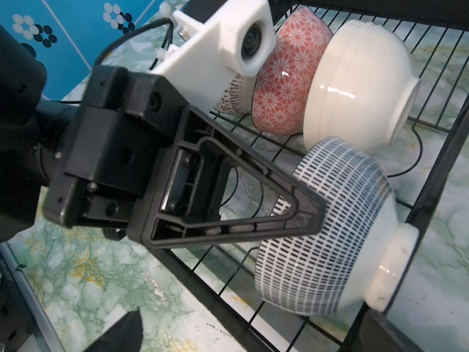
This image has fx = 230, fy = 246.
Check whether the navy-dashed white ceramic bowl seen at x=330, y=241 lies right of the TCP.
Yes
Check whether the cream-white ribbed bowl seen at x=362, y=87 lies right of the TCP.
Yes
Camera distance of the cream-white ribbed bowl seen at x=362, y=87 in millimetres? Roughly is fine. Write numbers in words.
One hundred seventy-two millimetres
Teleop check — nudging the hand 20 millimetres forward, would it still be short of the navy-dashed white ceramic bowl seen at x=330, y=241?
Yes
